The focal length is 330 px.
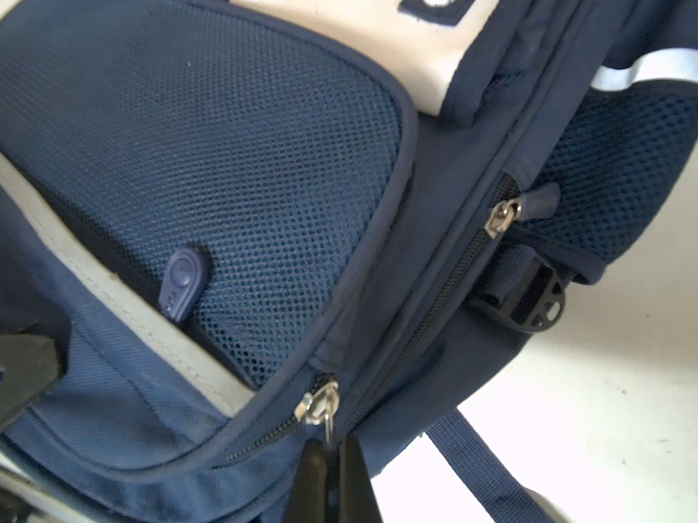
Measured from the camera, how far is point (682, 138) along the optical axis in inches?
5.10

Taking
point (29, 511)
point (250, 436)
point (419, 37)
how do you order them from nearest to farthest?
point (250, 436) < point (419, 37) < point (29, 511)

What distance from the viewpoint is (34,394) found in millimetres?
107

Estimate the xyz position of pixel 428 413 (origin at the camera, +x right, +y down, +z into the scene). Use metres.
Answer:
(0.037, 0.068, 0.160)

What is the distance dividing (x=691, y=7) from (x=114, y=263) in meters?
0.22

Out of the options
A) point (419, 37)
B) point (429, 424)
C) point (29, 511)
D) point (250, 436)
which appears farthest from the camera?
point (29, 511)

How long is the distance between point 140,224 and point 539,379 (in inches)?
7.99

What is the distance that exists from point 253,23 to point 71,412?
14.6 centimetres

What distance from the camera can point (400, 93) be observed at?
99 millimetres

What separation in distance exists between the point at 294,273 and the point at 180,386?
4.7cm

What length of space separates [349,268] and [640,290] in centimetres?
17.4

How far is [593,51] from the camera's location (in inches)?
4.69

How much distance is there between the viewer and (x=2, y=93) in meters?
0.14

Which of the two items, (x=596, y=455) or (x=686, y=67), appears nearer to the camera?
(x=686, y=67)

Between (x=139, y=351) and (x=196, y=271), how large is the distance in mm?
31

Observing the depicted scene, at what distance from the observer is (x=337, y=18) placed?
0.401 ft

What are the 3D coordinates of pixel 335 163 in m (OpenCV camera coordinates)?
(-0.004, -0.027, 0.097)

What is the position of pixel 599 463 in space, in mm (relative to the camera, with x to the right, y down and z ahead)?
(129, 98, 178)

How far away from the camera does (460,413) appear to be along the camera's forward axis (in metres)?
0.19

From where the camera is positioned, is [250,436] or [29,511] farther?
[29,511]

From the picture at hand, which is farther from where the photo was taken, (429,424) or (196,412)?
(429,424)

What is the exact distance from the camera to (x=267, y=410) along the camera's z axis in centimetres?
9.0

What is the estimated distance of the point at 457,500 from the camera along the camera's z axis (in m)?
0.19
